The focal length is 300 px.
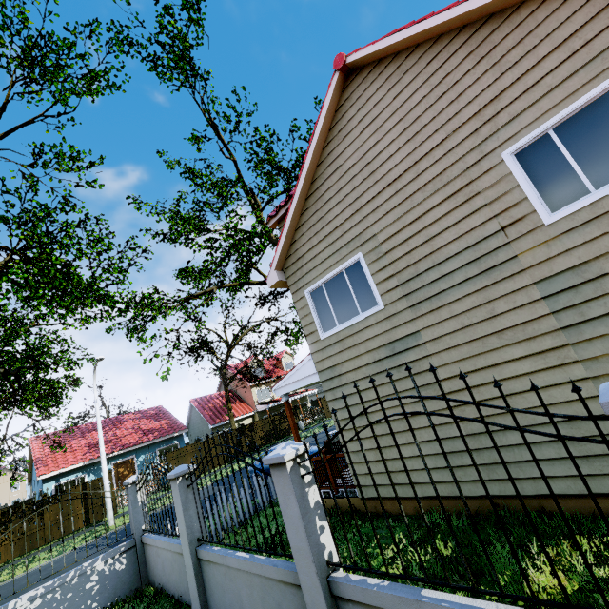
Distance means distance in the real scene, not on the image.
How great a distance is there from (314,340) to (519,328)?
176 inches

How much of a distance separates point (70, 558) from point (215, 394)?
2212 cm

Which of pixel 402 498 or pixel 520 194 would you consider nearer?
pixel 520 194

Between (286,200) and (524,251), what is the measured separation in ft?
20.5

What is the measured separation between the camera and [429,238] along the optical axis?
5.81m

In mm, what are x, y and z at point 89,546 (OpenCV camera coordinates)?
(-9844, 11110, 13969)

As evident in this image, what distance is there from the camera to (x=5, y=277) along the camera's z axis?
7879 mm

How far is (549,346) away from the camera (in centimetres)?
459

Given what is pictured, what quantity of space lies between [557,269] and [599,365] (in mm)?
1437

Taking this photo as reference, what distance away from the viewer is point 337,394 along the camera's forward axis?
24.5 feet

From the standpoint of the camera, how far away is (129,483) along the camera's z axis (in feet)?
25.7

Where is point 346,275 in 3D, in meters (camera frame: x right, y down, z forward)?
(1.01, -0.69, 7.25)

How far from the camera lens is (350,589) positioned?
9.97ft

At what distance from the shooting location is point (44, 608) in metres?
6.20

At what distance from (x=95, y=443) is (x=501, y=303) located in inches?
1212

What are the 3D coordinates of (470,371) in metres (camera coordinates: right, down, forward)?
(2.93, 1.18, 5.38)

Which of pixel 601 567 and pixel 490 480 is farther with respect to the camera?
pixel 490 480

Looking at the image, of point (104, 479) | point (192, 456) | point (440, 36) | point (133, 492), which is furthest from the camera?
point (192, 456)

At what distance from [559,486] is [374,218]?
5546mm

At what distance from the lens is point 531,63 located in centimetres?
466

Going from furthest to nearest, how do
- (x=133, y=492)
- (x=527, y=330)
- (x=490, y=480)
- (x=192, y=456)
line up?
1. (x=192, y=456)
2. (x=133, y=492)
3. (x=490, y=480)
4. (x=527, y=330)

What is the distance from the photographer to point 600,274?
4.18m

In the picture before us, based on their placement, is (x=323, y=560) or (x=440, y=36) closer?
(x=323, y=560)
